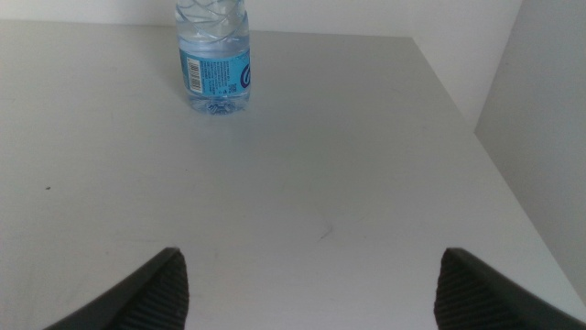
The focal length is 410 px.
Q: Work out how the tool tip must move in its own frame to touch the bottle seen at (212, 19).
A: 7.7 cm to the left / 6.8 cm up / 28.5 cm forward
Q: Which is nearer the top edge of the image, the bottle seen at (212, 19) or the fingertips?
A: the bottle seen at (212, 19)
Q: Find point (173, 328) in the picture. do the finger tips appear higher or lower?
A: higher
